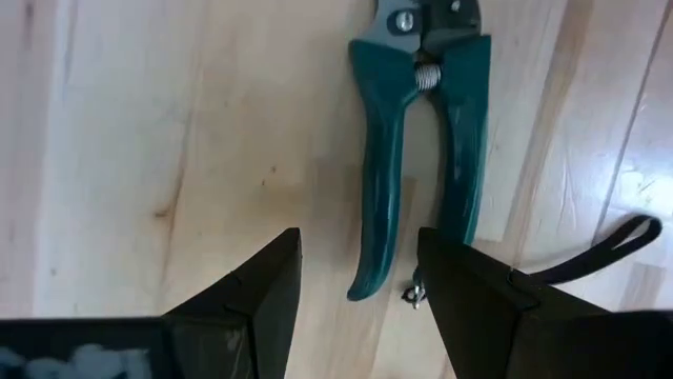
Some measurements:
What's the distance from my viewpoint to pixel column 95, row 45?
About 11.3 centimetres
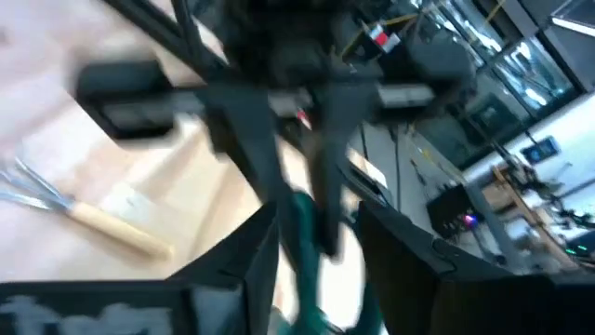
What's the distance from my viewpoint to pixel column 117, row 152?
About 33.1 centimetres
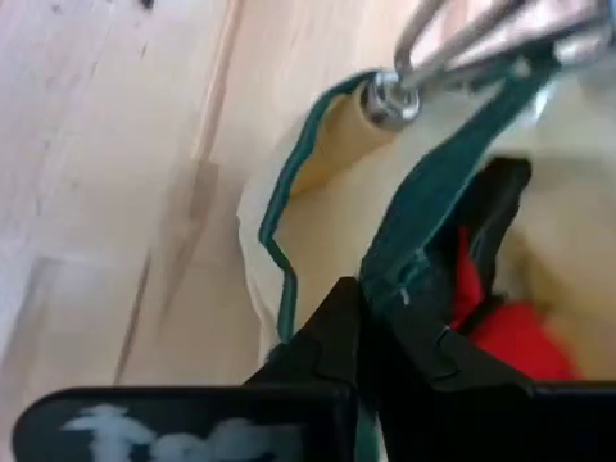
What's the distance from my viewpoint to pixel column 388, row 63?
About 27.8 centimetres
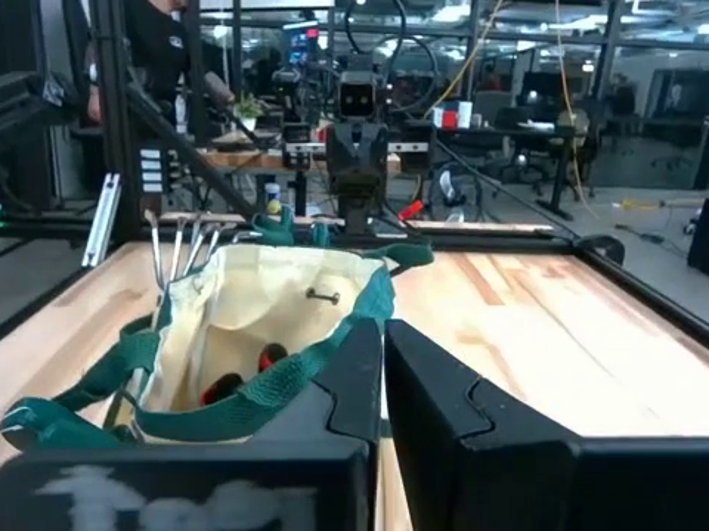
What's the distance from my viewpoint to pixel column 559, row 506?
About 3.8 centimetres
